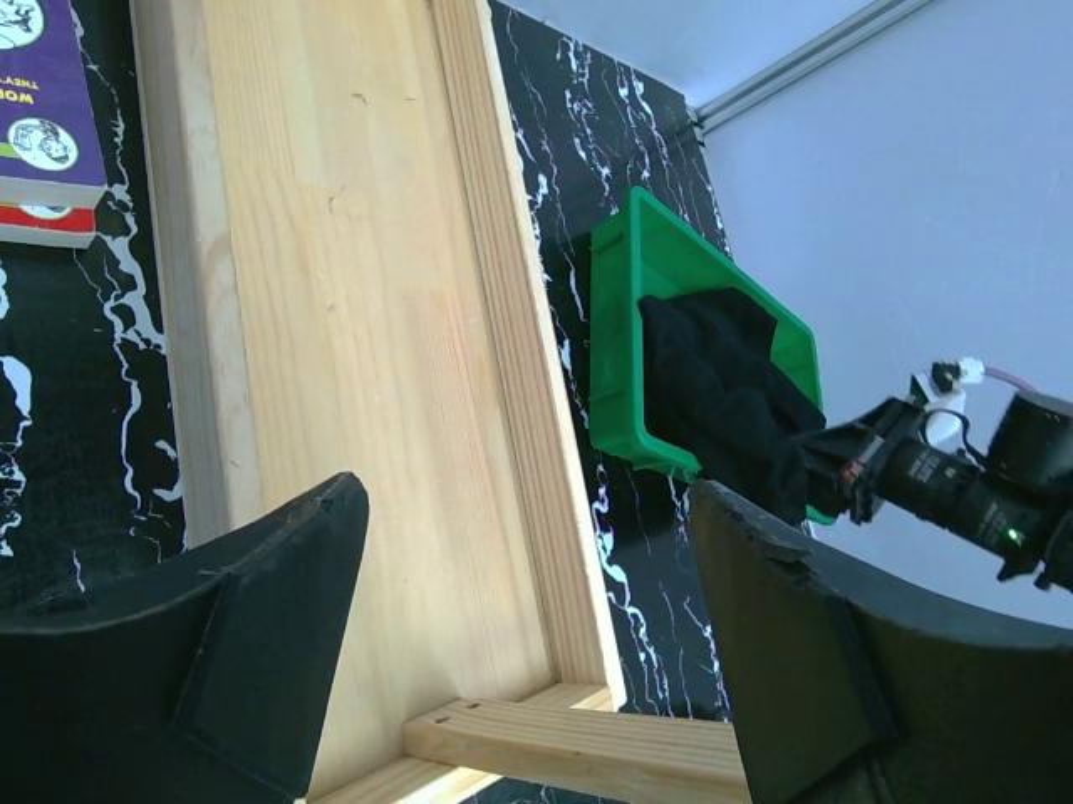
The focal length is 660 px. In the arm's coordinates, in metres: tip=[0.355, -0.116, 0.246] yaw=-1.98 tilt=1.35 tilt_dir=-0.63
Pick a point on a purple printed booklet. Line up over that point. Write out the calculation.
Purple printed booklet: at (51, 146)
Going straight down, the gripper lands at: (183, 582)
Error right in the image: about -0.102 m
Error up in the image: about 0.165 m
Image right, in the arm's axes = (cos(yaw), sin(yaw)) = (cos(-1.98), sin(-1.98)) = (-0.398, -0.917)
Image up, in the arm's axes = (-sin(yaw), cos(yaw)) = (0.917, -0.398)
Move = error right * image right + error up * image up = -0.102 * (-0.398, -0.917) + 0.165 * (0.917, -0.398) = (0.192, 0.028) m
New position = tip + move = (0.355, -0.116) + (0.192, 0.028) = (0.547, -0.088) m
Distance to move = sqrt(0.192^2 + 0.028^2) = 0.194 m
Lined up before the move (within 0.02 m)? 0.194 >= 0.02, so no
